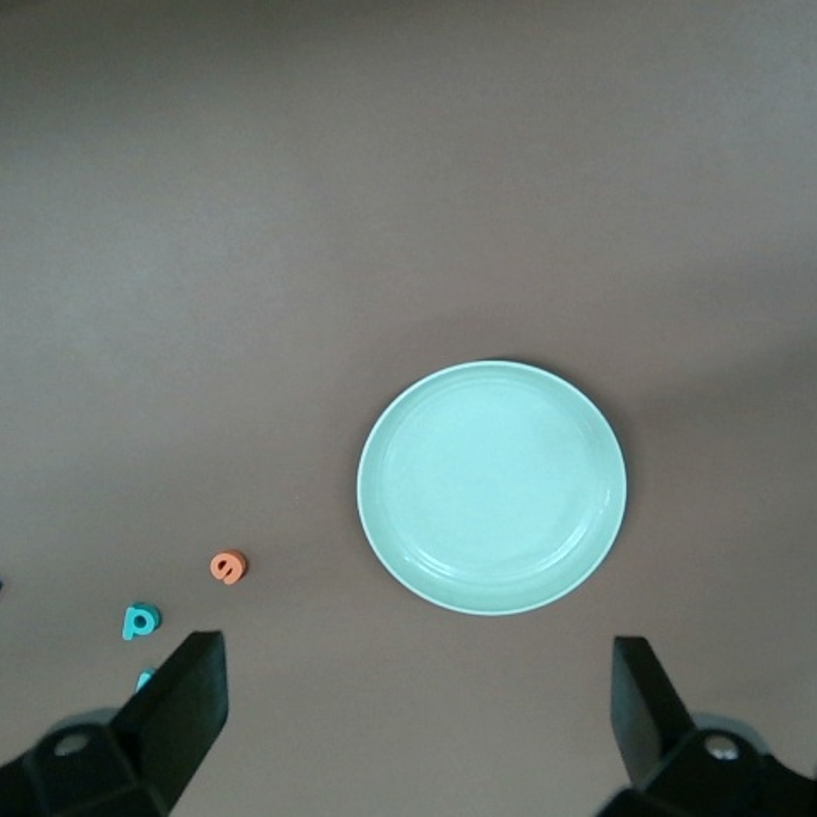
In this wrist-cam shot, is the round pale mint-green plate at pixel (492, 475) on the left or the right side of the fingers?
right
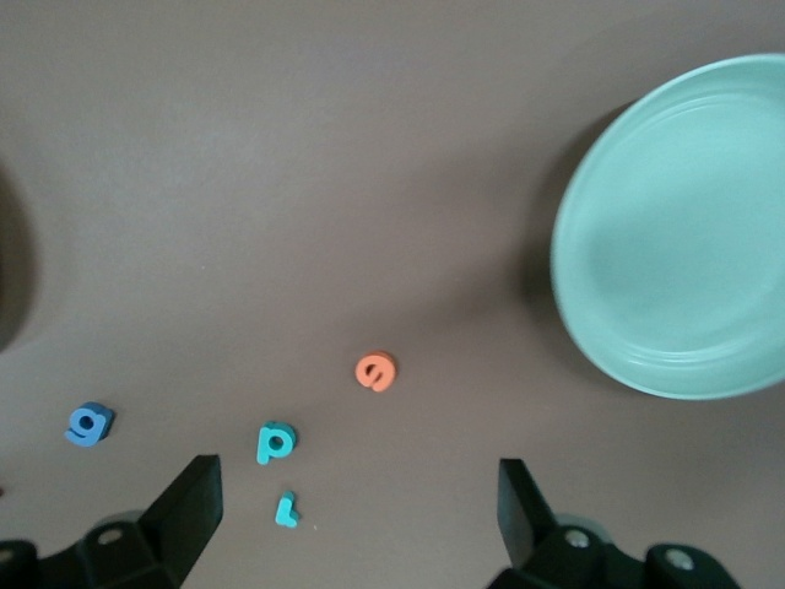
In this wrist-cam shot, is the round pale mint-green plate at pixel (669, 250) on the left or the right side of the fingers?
right
